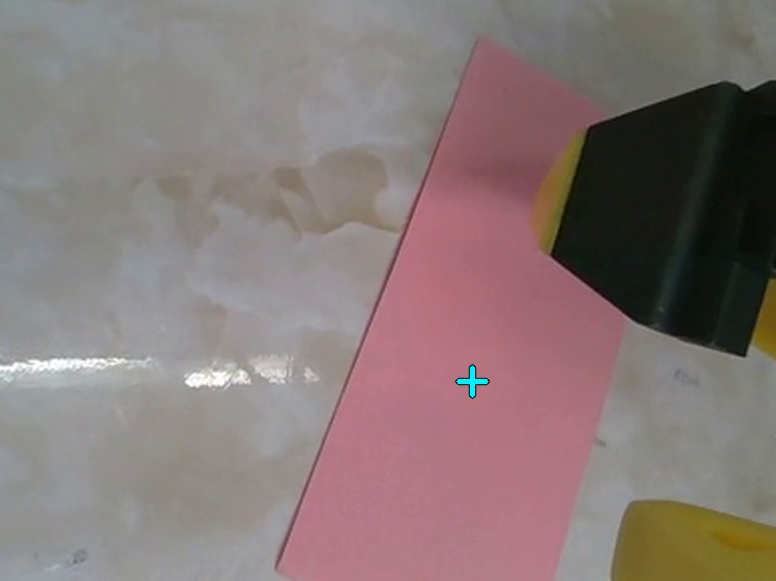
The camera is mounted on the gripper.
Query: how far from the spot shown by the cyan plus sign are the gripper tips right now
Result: 0.178 m
